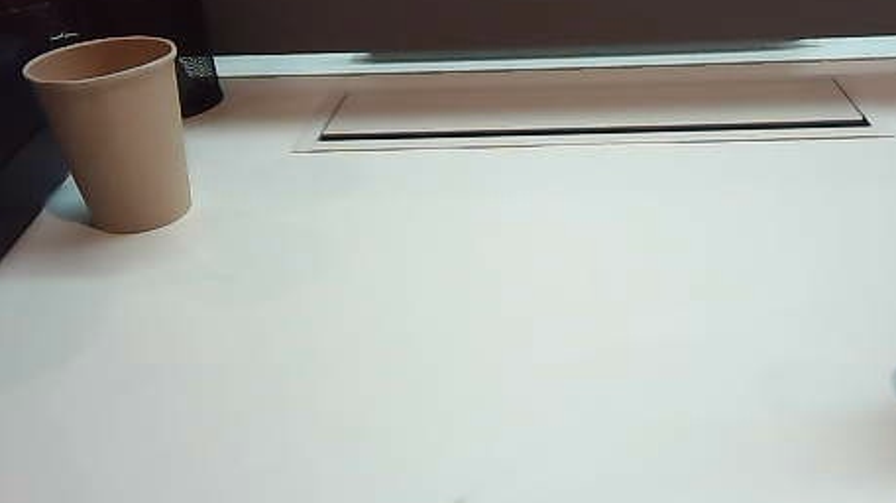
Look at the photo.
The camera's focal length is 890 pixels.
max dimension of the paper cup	11 centimeters.
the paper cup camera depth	46 centimeters.
